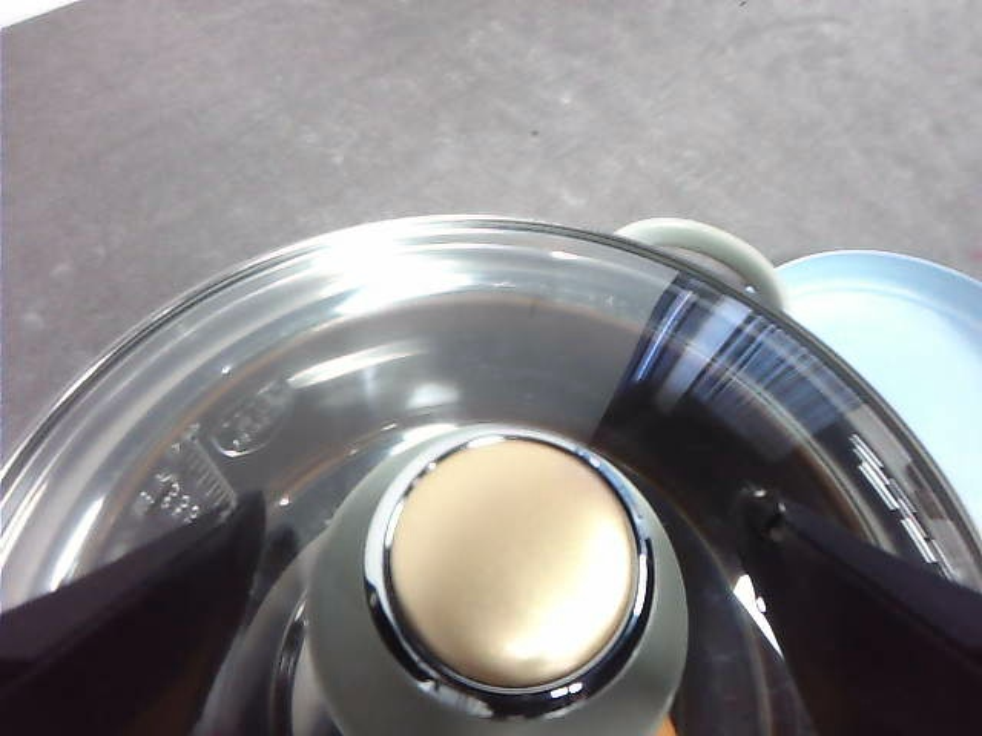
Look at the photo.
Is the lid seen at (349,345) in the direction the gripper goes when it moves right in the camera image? no
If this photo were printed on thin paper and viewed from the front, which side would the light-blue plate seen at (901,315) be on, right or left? right
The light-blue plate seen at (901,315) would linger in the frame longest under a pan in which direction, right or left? right
